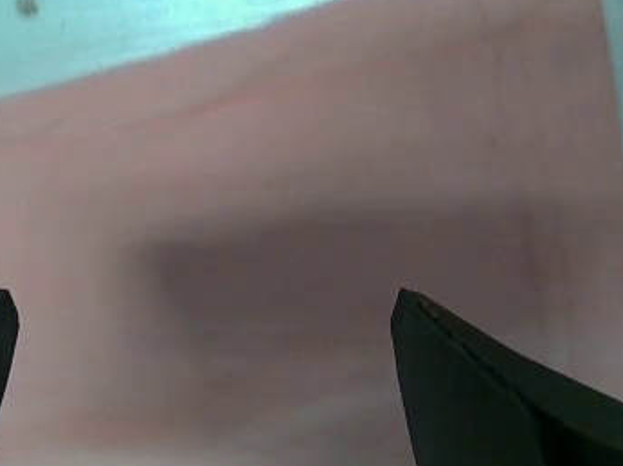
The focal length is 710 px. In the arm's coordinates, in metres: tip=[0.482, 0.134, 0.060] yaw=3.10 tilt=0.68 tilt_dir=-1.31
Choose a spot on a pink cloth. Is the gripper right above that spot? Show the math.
Pink cloth: at (206, 218)
Going straight down, the gripper lands at: (249, 253)
Error right in the picture ≈ -0.012 m
Error up in the picture ≈ 0.008 m
Picture right, in the arm's axes = (cos(yaw), sin(yaw)) = (cos(3.10), sin(3.10)) = (-0.999, 0.042)
Picture up, in the arm's axes = (-sin(yaw), cos(yaw)) = (-0.042, -0.999)
Move = error right · picture right + error up · picture up = -0.012 · (-0.999, 0.042) + 0.008 · (-0.042, -0.999) = (0.012, -0.008) m
Target = tip + move = (0.482, 0.134) + (0.012, -0.008) = (0.494, 0.126) m
Length of the move = √(0.012² + (-0.008)²) = 0.014 m
Lined up (within 0.02 m)? 0.014 < 0.02, so yes
